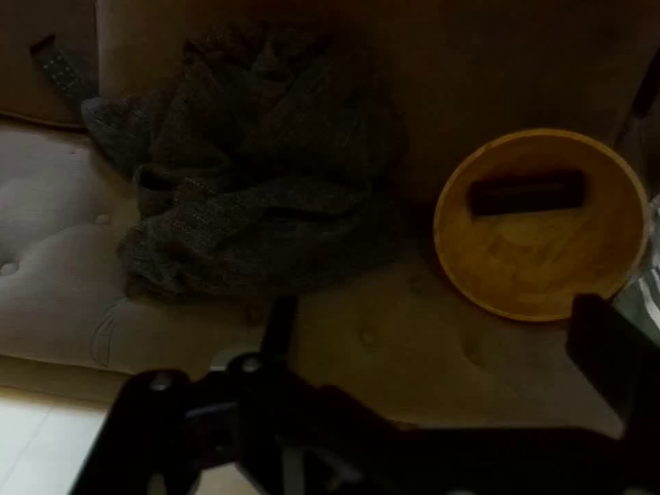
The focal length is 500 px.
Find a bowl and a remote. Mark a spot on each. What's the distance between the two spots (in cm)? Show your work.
Bowl: at (531, 268), depth ≈ 80.9 cm
Remote: at (526, 195), depth ≈ 75.2 cm
Offset in the image plane ≈ 11.5 cm
Depth offset = 80.9 - 75.2 = 5.7 cm
Distance = sqrt(offset in the image plane^2 + depth offset^2) = sqrt(11.5^2 + 5.7^2) = 12.8 cm
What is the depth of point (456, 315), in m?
0.766
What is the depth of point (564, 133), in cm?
64.1
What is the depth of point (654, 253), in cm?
65.2
